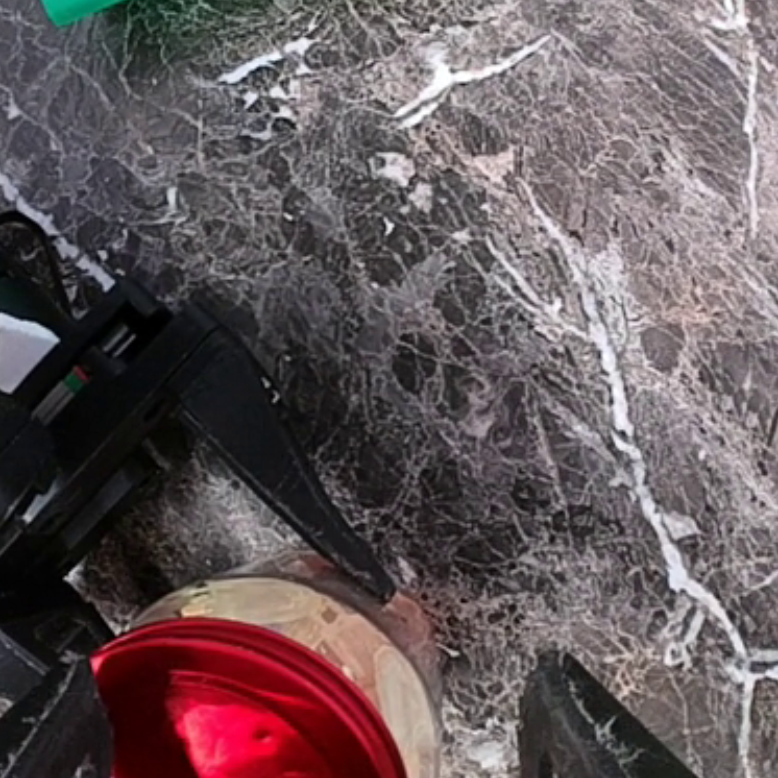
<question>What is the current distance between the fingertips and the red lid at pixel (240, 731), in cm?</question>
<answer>The red lid at pixel (240, 731) is 1.2 centimetres away.</answer>
